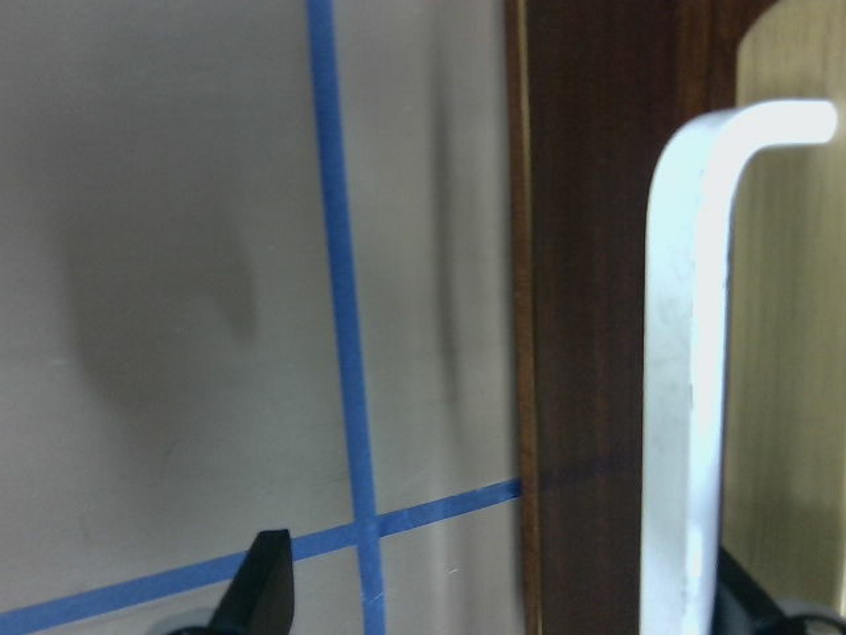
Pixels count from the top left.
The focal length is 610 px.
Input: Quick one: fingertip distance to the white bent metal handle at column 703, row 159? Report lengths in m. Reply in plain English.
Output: It measures 0.106 metres.
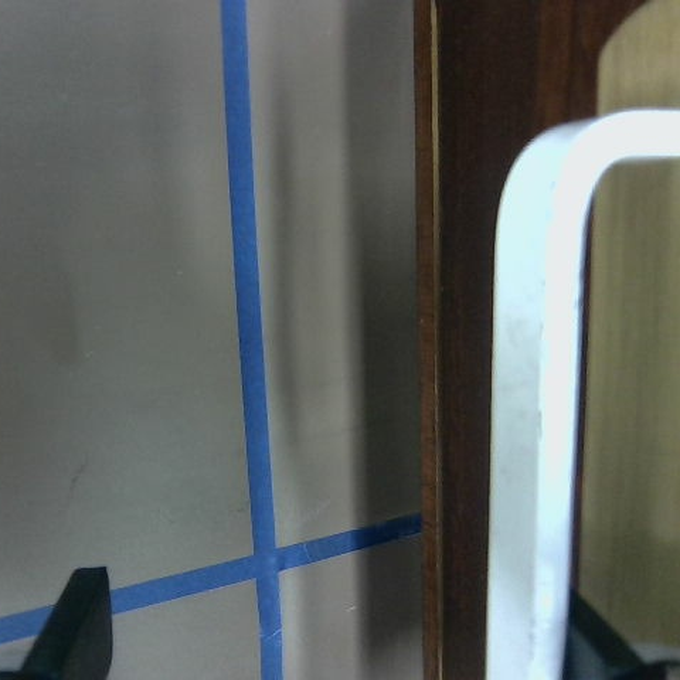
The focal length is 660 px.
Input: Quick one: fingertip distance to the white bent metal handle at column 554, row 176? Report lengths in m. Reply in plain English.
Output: It measures 0.106 metres.
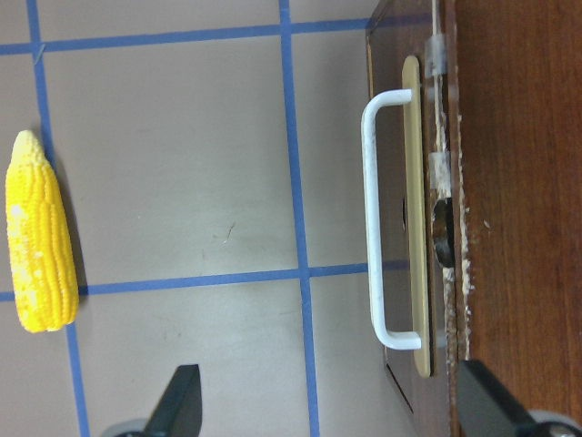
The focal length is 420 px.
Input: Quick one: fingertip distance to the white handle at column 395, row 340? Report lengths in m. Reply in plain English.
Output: It measures 0.128 metres.
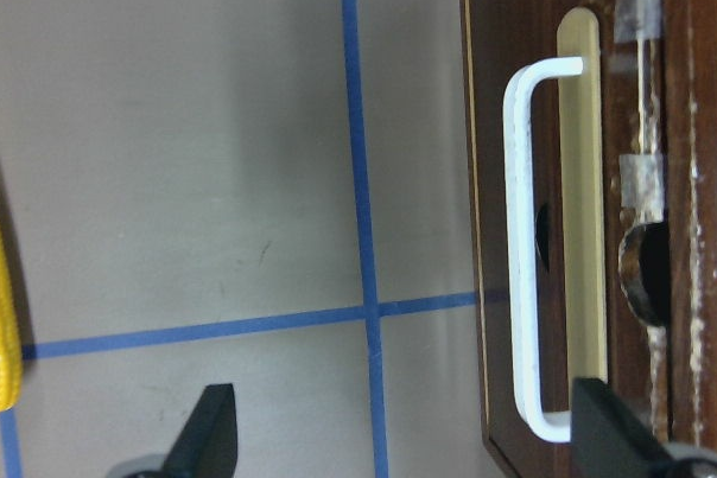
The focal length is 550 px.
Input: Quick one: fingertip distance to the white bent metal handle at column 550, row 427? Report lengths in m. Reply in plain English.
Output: It measures 0.119 metres.
